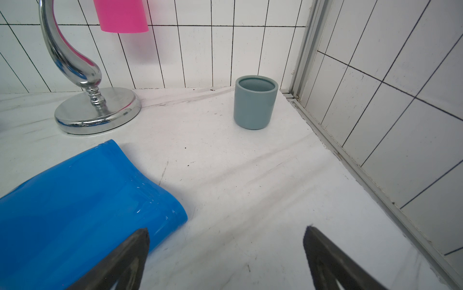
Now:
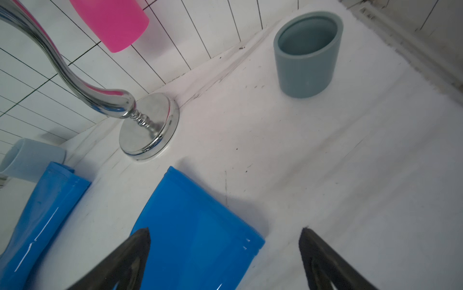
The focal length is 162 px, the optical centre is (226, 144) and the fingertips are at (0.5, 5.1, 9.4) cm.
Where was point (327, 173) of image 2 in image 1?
[254, 178]
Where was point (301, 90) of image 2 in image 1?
[247, 121]
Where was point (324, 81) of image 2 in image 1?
[263, 122]
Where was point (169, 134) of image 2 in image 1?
[119, 121]
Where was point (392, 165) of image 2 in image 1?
[298, 182]
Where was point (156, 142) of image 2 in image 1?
[101, 122]
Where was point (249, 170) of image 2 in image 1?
[191, 165]
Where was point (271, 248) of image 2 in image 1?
[190, 231]
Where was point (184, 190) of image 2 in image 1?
[115, 163]
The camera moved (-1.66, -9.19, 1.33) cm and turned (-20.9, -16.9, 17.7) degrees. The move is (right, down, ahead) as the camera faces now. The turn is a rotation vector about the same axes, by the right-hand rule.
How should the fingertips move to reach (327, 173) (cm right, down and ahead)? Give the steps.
In image 1: (254, 178)
Lens distortion: small
Without the rotation = (254, 178) rotated by (20.9, 16.9, -17.7) degrees = (308, 100)
Disparity in y = 100 - 173 = -73 px
Pixels from centre = 100 - 144 = -44 px
Depth = (focal length * move down - pixels from centre * move ahead) / disparity = (162 * (-9.19) - (-44) * 1.33) / (-73) = (-1488.78 - (-58.52)) / (-73) = -1430.26 / (-73) = 19.6 cm
Right of the camera: about 12.2 cm
Down from the camera: about 3.3 cm
From the fingertips = (right, down, depth) - fingertips = (12.2, 3.3, 19.6) - (0.5, 5.1, 9.4) = (11.7, -1.8, 10.2) cm
Is that point where the fingertips would close? no
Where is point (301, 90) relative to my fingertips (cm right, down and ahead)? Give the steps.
In image 1: (247, 121)
Lens distortion: small
Without the rotation = (247, 121) rotated by (20.9, 16.9, -17.7) degrees = (285, 34)
Disparity in y = 34 - 90 = -56 px
Pixels from centre = 34 - 144 = -110 px
Depth = (focal length * move down - pixels from centre * move ahead) / disparity = (162 * (-9.19) - (-110) * 1.33) / (-56) = (-1488.78 - (-146.3)) / (-56) = -1342.48 / (-56) = 24.0 cm
Right of the camera: about 11.1 cm
Down from the camera: about -7.4 cm
From the fingertips = (right, down, depth) - fingertips = (11.1, -7.4, 24.0) - (0.5, 5.1, 9.4) = (10.6, -12.5, 14.6) cm
Is that point where the fingertips would close? no
